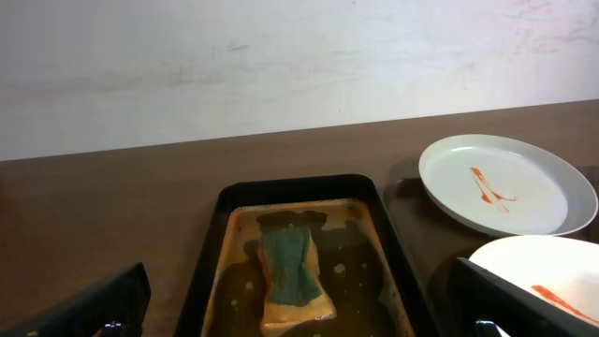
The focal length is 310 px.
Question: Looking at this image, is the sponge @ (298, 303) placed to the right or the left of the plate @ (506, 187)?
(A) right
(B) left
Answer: B

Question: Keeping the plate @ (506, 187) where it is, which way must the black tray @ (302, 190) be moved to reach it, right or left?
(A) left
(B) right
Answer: B

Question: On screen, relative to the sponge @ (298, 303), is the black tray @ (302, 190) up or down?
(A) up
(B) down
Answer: A

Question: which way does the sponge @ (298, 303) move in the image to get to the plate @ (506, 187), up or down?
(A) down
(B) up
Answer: B

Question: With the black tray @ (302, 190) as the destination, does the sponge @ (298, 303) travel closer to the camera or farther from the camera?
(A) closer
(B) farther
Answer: B

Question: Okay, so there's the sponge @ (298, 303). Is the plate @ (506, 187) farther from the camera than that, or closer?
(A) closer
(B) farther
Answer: B

